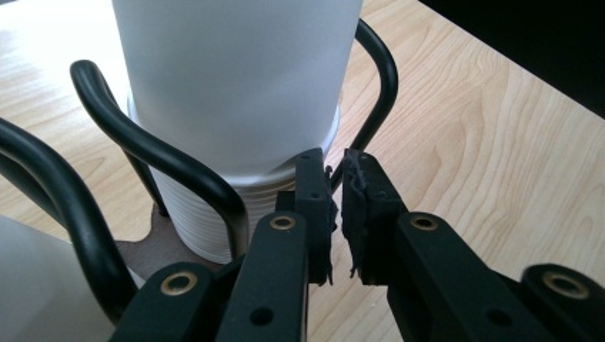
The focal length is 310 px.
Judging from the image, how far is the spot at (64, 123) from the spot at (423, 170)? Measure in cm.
27.0 cm
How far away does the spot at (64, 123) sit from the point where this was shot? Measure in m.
0.214 m
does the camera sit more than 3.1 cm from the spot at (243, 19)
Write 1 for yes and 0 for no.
1
